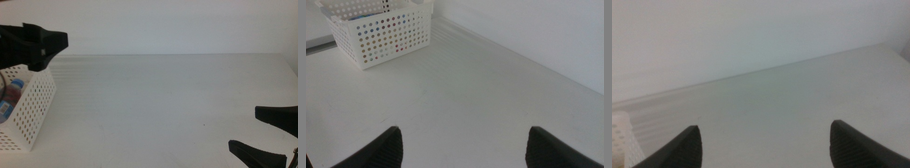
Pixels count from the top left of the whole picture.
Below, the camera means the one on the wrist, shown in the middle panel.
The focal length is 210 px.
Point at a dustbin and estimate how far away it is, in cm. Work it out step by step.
Pixel: (380, 35)
Edges: (333, 34), (430, 34)
Size in pixels = 430 − 333 = 97 px
Physical size ≈ 27.6 cm
Depth = focal length × physical size ÷ size in pixels = 210 × 27.6 ÷ 97 = 59.8 cm
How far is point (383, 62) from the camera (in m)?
0.617
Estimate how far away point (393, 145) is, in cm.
10.2
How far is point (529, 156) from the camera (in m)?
0.114
